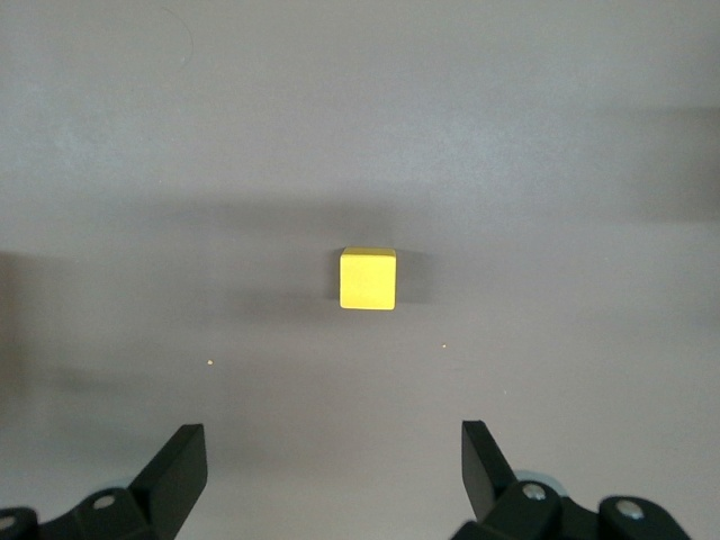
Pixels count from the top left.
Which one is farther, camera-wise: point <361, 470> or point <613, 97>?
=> point <361, 470>
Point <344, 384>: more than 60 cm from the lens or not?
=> no
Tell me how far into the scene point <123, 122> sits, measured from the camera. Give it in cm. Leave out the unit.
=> 41.9
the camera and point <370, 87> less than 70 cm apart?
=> yes
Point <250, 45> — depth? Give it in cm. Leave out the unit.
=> 40.0
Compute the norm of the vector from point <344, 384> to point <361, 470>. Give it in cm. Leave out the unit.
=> 10.4
